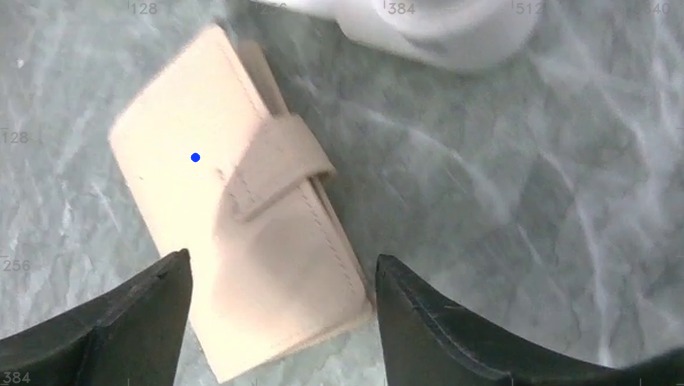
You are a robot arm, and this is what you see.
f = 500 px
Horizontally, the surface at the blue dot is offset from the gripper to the left.
